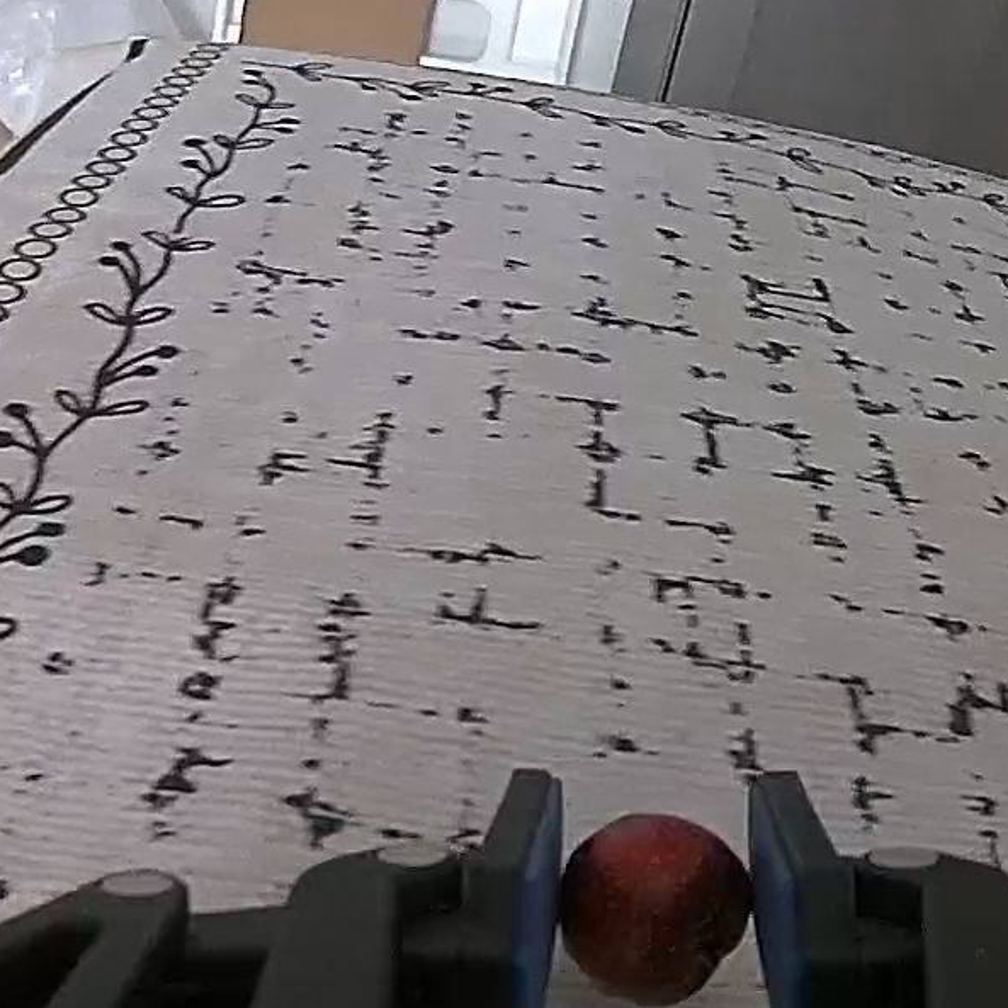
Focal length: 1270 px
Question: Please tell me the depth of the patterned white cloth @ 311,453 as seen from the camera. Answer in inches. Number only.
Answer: 9.6

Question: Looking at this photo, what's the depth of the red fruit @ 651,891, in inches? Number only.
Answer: 5.0

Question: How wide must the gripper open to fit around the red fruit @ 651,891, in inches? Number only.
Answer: 0.8

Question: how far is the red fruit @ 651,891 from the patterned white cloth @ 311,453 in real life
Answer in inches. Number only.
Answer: 5.6

